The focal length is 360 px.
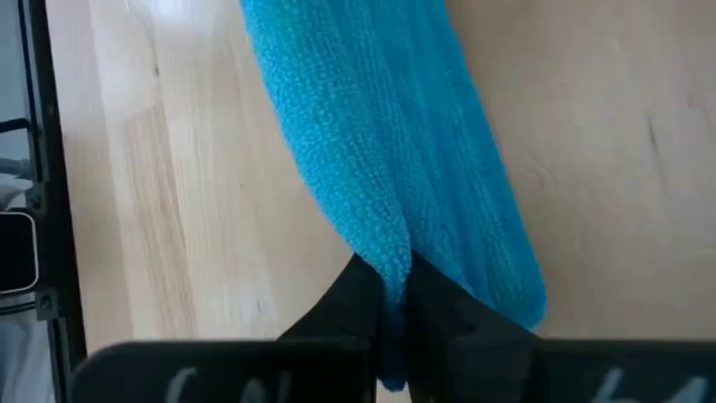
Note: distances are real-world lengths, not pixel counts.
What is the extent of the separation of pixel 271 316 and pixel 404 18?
0.117 meters

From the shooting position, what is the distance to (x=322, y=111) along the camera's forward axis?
9.3 cm

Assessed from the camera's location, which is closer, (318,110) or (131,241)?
(318,110)

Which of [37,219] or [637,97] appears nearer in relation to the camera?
[637,97]

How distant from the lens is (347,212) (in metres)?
0.089

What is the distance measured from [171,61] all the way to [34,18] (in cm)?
12.6

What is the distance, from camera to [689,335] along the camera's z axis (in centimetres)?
8.8

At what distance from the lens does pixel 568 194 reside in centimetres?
9.7

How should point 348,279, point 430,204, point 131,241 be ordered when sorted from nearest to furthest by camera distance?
1. point 348,279
2. point 430,204
3. point 131,241

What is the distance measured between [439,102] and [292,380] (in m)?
0.092

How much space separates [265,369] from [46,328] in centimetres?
25.6

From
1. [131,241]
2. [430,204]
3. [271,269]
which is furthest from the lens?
[131,241]

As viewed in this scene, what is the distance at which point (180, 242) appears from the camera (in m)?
0.165

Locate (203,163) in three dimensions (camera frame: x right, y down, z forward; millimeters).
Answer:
(-68, -17, 156)

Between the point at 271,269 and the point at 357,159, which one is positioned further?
the point at 271,269

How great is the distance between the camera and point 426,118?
4.26 inches

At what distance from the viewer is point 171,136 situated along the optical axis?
16.4cm

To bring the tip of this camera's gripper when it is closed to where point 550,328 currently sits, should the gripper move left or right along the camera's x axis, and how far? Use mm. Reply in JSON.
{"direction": "right", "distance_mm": 43}

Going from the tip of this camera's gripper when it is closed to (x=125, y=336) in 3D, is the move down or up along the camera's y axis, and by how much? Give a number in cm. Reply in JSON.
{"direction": "down", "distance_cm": 5.0}

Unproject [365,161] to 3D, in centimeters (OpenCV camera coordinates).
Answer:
(0.1, -1.0, 9.2)

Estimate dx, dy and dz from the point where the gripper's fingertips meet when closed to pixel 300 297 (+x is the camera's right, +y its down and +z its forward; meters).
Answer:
(-0.033, 0.017, 0.028)

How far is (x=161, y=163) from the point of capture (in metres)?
0.168

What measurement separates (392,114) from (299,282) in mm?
72

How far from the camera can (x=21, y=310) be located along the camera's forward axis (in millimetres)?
220

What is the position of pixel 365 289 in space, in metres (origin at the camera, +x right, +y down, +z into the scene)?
(0.001, 0.018, 0.074)

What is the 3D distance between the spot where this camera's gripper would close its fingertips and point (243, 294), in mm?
73

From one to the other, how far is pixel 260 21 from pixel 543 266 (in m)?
0.102
